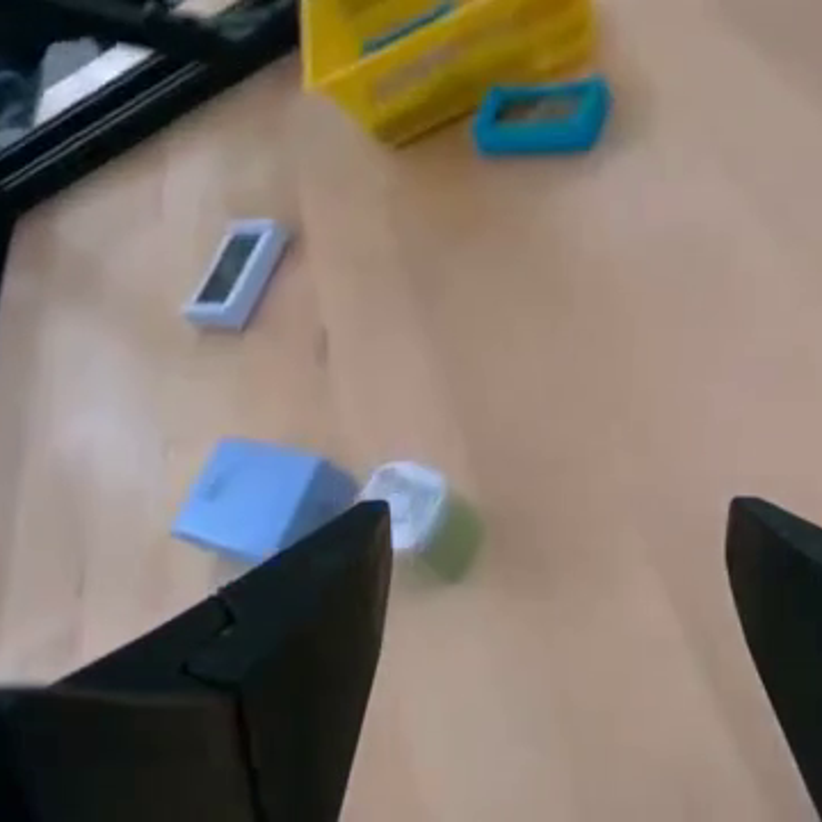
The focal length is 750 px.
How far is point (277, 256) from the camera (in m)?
0.391
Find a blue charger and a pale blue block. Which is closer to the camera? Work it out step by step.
Blue charger: pixel (537, 117), depth ≈ 35.7 cm
Pale blue block: pixel (268, 489), depth ≈ 27.7 cm
Compare the depths: 27.7 < 35.7
Closer: pale blue block
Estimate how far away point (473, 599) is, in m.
0.254
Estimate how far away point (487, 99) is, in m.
0.367
